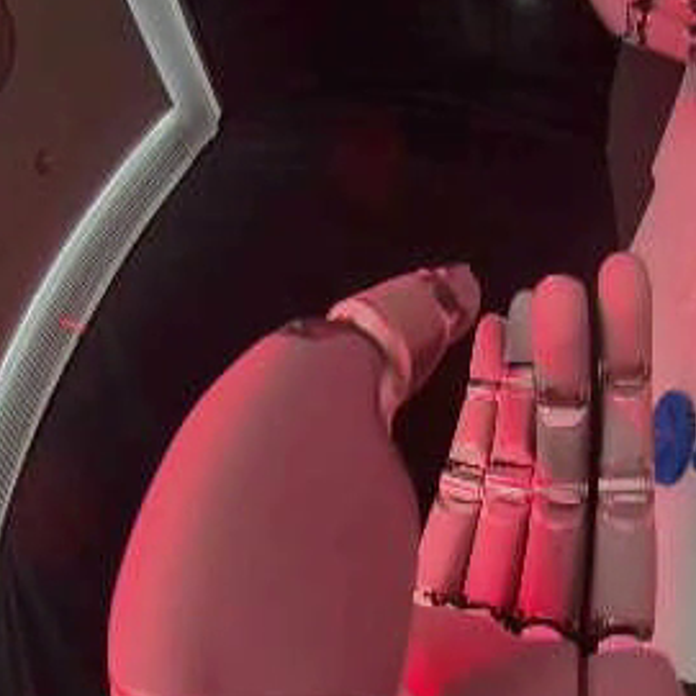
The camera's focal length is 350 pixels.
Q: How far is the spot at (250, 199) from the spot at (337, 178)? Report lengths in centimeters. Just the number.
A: 31.3
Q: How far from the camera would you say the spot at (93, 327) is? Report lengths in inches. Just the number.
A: 45.5
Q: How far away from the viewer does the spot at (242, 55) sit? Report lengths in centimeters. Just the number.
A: 128.1
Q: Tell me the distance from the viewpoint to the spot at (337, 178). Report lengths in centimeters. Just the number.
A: 101.2
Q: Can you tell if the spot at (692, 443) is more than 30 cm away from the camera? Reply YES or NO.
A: NO
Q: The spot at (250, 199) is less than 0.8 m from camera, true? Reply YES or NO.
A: NO
